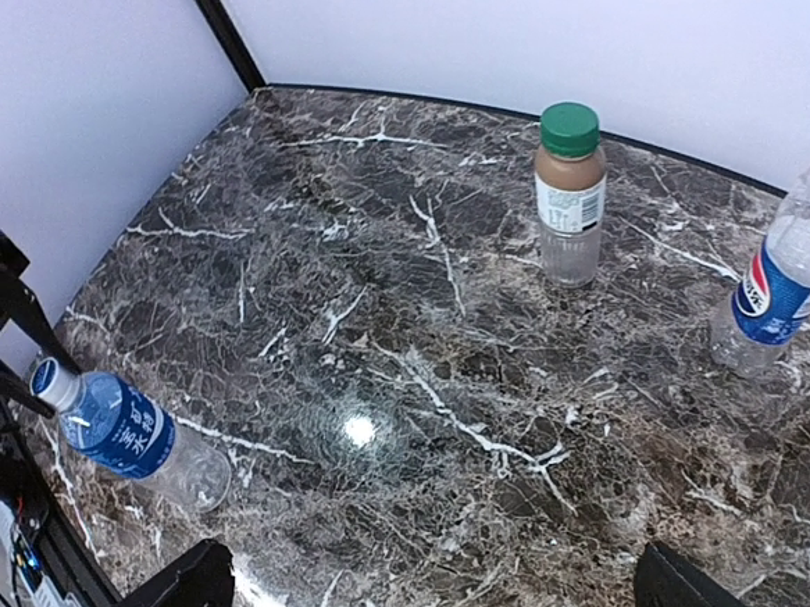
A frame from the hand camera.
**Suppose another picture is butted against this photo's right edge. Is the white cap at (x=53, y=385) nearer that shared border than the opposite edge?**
no

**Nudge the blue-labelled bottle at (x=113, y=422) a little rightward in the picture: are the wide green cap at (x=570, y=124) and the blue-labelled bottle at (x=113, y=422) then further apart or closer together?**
closer together

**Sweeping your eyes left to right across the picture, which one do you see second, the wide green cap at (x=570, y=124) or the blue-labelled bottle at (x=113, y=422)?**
the wide green cap

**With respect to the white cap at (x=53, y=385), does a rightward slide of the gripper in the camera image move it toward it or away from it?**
away from it

